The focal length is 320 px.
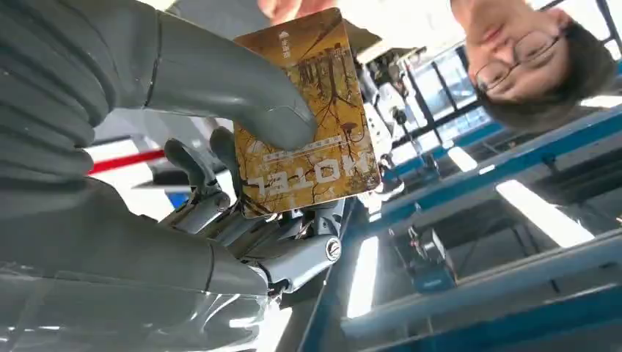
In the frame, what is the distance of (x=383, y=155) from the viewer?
211.8cm

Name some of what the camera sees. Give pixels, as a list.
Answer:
- card (322,147)

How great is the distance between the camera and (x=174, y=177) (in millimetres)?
1295

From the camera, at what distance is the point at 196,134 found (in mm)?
1466
